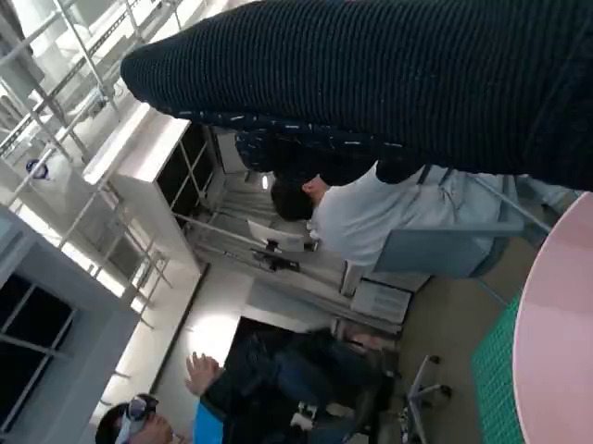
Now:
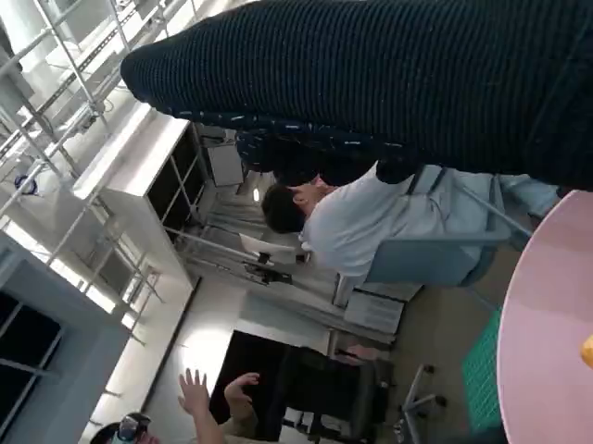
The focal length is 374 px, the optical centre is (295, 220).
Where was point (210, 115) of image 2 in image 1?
on the gripper
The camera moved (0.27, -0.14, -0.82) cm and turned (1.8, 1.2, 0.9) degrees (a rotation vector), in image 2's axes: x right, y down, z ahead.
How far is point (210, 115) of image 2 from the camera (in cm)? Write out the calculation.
In image 1: it moves with the camera, so can't triangulate
Estimated depth ≈ 8.8 cm
